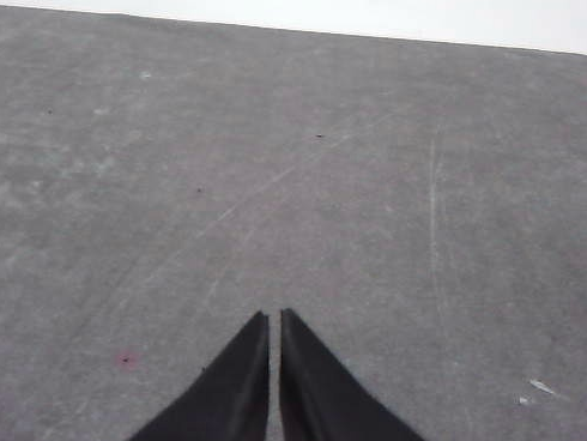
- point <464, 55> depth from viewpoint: 66 centimeters
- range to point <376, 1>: 66 centimeters
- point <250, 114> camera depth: 48 centimeters
